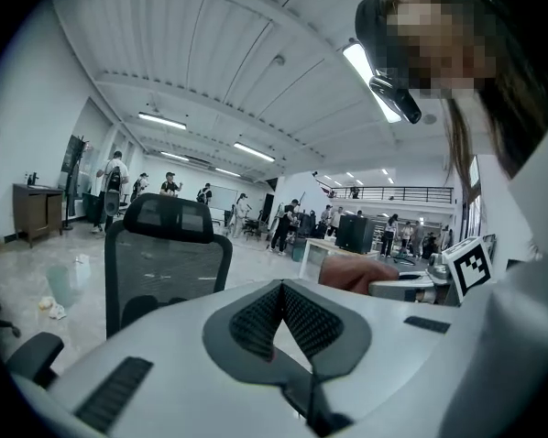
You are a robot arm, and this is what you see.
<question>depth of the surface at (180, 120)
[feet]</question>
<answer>around 9.1 ft</answer>
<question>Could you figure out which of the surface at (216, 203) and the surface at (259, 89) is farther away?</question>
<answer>the surface at (216, 203)</answer>
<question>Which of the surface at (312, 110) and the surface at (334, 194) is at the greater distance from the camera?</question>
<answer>the surface at (334, 194)</answer>
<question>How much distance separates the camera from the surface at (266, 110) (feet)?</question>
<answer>around 7.3 ft</answer>
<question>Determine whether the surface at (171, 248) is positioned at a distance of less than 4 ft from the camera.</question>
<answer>yes</answer>
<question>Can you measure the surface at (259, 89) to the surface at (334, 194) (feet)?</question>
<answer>around 16.6 ft</answer>
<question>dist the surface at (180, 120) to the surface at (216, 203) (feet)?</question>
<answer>around 9.7 ft</answer>
